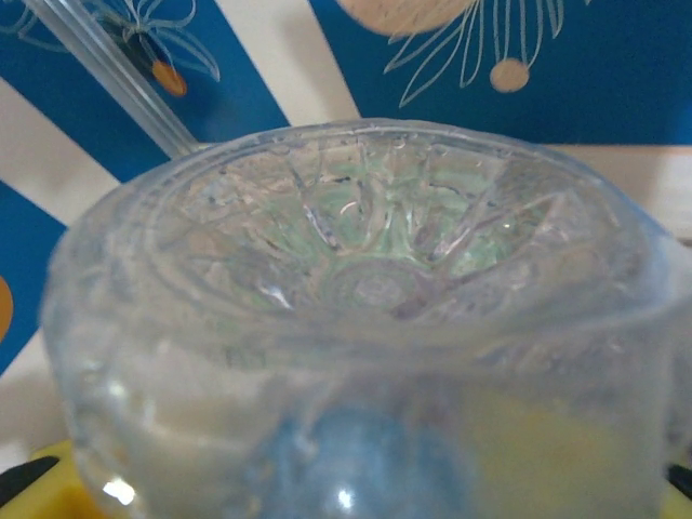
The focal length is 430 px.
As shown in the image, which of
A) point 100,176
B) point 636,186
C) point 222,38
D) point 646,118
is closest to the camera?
point 646,118

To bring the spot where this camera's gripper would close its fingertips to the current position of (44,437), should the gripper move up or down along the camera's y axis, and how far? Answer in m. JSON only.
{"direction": "down", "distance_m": 0.251}

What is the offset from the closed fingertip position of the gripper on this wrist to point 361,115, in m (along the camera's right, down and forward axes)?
(0.021, -0.216, 0.443)

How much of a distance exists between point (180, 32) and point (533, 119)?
454 millimetres

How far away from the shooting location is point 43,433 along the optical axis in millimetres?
670

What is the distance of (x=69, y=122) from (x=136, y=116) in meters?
0.106

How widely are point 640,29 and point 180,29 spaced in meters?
0.511

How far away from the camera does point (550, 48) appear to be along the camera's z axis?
36.7cm

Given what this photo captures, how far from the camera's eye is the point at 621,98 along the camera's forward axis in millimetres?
377

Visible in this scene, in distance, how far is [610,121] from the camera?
1.310 ft

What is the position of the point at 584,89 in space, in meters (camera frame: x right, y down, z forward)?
(0.220, -0.156, 0.385)

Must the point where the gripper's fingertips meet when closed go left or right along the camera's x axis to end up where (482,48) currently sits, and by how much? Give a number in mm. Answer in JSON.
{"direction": "right", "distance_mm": 129}

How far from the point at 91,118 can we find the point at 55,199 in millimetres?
138

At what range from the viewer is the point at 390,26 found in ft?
1.366

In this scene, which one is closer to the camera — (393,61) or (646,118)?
(646,118)

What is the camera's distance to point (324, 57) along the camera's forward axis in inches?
19.14

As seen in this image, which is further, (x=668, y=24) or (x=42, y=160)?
(x=42, y=160)

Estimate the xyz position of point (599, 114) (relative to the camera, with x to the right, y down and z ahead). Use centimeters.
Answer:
(24.2, -13.8, 39.8)

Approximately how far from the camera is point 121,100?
684 millimetres

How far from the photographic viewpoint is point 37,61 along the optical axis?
58.7cm

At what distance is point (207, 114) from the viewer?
2.255 feet

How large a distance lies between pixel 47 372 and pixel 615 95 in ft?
2.718

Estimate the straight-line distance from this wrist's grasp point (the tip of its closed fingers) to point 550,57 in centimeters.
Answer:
39.7

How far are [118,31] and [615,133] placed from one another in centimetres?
65.4

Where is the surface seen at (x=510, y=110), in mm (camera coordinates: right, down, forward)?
(173, -154, 438)

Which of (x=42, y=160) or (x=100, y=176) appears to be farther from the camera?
(x=100, y=176)

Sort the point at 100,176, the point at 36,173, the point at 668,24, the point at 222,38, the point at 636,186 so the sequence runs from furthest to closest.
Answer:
the point at 100,176
the point at 36,173
the point at 222,38
the point at 636,186
the point at 668,24
